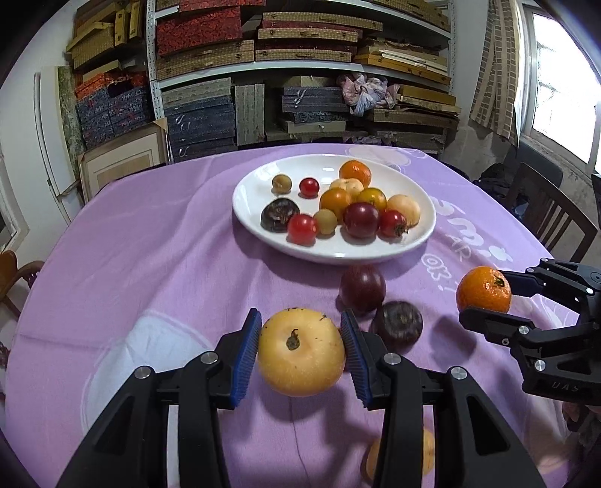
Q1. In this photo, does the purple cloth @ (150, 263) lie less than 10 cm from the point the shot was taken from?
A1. Nope

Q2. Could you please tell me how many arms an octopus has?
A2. An octopus has eight arms.

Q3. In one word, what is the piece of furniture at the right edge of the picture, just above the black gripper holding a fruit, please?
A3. Chair

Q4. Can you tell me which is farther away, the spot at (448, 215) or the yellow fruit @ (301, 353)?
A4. The spot at (448, 215)

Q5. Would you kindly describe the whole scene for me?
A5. Black robot grippers are reaching over a table covered with a purple cloth, holding round fruits. A white dish with assorted fruits sits on the table, and a few more fruits lie near it. Behind the table are shelves stacked with boxes, and there is a bright window on the right.

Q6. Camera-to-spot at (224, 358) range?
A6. 8.0 cm

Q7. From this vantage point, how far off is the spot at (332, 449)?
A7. 11.0 cm

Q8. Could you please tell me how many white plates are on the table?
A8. There is one white plate on the table.

